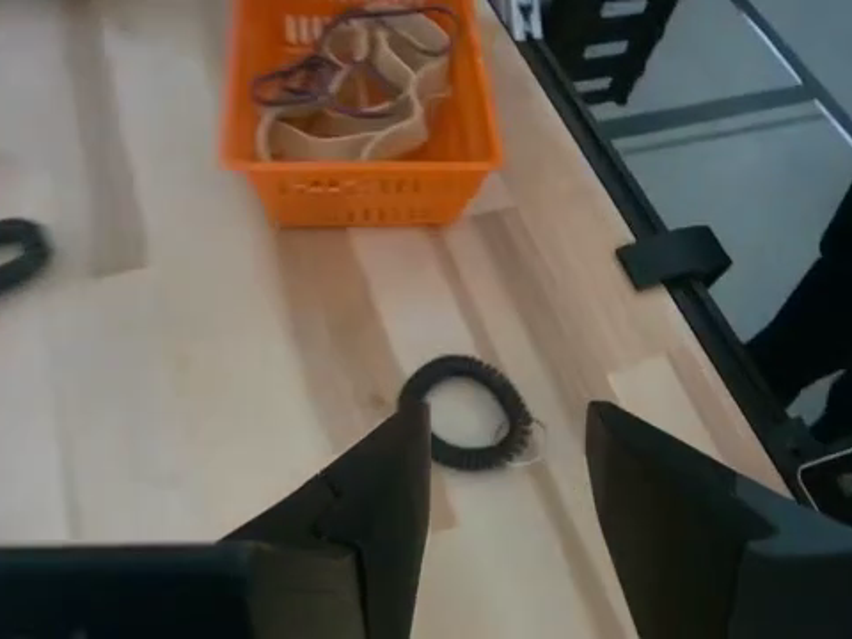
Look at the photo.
| the orange basket located at (362, 89) side relative to gripper (left/right) | Left. |
| Cam-frame gripper up/down to face the orange basket located at (362, 89) | Up. |
